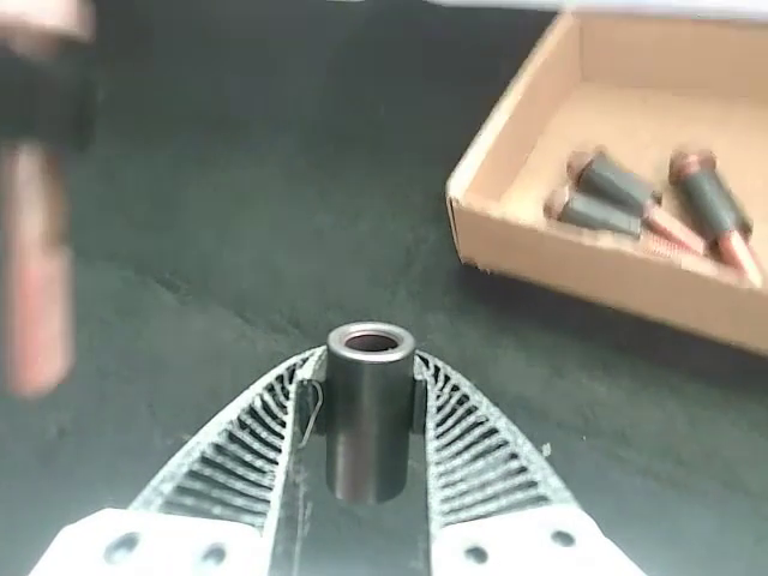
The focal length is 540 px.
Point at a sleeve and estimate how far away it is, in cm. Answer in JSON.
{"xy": [370, 433], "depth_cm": 12.0}
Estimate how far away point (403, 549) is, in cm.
19.7
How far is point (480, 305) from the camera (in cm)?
25.4
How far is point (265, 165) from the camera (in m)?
0.358
